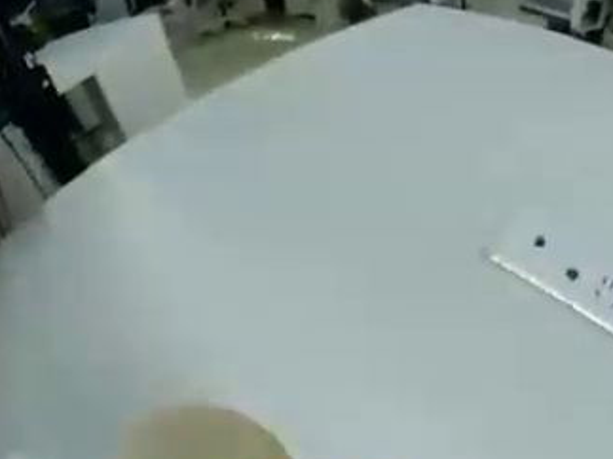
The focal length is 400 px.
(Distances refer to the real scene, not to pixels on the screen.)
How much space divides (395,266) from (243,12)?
463.0cm

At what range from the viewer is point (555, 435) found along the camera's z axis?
157 mm

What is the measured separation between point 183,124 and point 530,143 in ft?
1.33

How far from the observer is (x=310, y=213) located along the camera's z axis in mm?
313

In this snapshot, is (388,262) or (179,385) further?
(388,262)

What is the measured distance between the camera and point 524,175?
0.999 ft

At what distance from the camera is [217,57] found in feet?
10.68

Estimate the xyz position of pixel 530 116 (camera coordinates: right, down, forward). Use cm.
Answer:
(23.7, -12.8, 37.2)

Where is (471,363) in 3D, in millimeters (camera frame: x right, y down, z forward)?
(92, 71, 199)

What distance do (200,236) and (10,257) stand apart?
0.862 feet

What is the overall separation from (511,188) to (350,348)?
0.19m

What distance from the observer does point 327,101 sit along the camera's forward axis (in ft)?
1.50

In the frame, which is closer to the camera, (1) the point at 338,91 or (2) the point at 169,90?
(1) the point at 338,91

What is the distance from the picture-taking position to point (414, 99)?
1.404 feet

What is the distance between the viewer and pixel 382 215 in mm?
297

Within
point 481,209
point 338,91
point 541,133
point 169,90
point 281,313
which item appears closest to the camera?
point 281,313

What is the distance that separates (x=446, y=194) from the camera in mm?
302

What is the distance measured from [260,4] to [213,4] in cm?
53.7

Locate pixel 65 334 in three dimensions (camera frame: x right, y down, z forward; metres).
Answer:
(-0.192, 0.078, 0.270)

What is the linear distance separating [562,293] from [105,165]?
503mm

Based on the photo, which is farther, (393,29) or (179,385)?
(393,29)

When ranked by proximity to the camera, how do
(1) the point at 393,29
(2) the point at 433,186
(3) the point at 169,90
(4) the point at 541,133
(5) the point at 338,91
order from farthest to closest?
(3) the point at 169,90 > (1) the point at 393,29 > (5) the point at 338,91 > (4) the point at 541,133 > (2) the point at 433,186

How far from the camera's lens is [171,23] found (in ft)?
13.35
